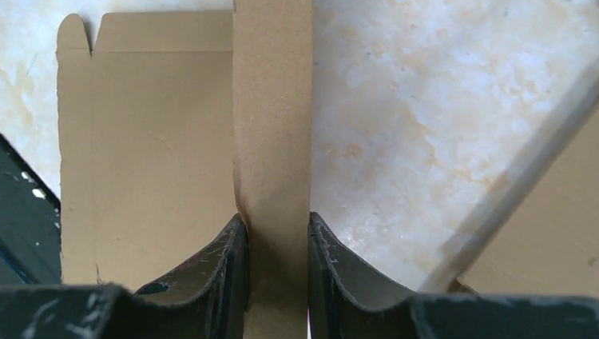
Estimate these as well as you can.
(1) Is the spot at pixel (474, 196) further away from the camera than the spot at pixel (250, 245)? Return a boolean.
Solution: True
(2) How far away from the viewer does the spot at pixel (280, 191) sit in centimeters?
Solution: 12.6 cm
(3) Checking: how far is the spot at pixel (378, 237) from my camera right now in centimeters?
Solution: 27.4 cm
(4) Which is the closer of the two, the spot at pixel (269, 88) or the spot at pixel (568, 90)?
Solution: The spot at pixel (269, 88)
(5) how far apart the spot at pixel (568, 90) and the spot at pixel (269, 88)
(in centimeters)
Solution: 25.5 cm
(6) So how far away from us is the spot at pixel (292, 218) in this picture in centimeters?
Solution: 12.7 cm
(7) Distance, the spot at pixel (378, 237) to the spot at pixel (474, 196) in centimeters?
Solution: 7.9 cm
